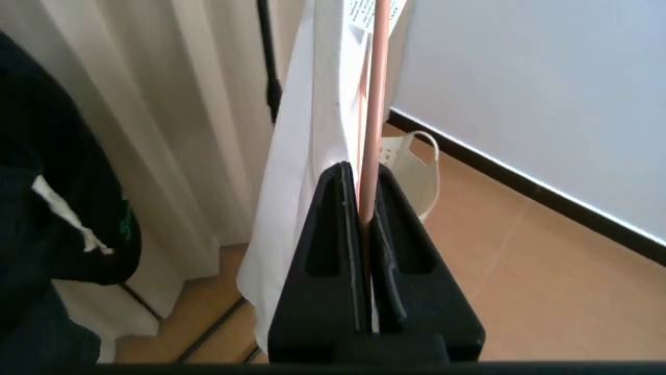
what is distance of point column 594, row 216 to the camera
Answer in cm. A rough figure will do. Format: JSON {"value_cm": 133}
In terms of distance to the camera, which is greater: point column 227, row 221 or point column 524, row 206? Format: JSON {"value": "point column 524, row 206"}
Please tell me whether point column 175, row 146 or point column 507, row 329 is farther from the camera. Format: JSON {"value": "point column 507, row 329"}
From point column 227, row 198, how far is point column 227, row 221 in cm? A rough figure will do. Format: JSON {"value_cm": 13}
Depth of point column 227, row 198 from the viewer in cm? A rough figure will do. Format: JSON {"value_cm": 109}
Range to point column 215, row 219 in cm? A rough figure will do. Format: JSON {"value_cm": 115}
